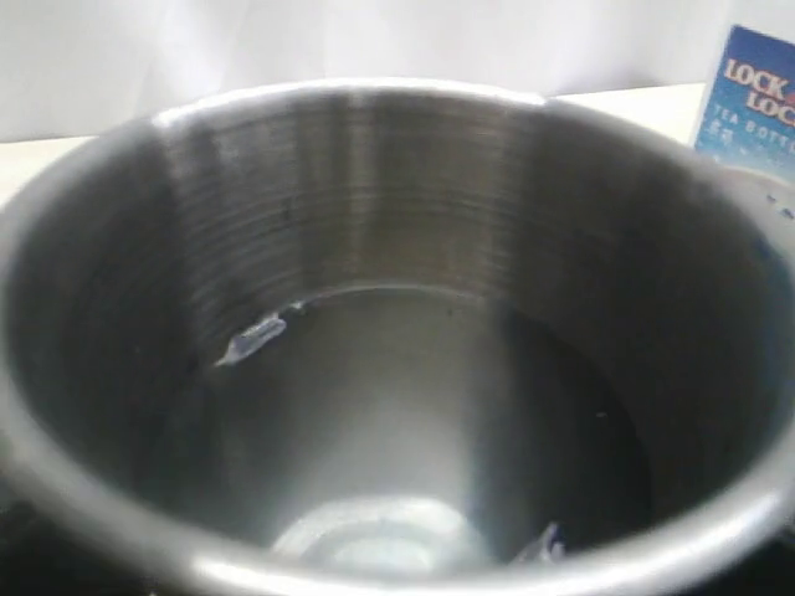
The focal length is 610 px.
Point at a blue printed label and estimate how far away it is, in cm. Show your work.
Pixel: (752, 104)
Endpoints: (742, 165), (781, 39)
Span in the image = sqrt((781 - 742)**2 + (165 - 39)**2) = 132 px
Real span ~ 3.2 cm
Distance from the camera = focal length * real span / span in the image = 610 * 3.2 / 132 = 14.8 cm
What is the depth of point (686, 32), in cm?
44.1
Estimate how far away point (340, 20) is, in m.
0.37
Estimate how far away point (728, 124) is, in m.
0.17
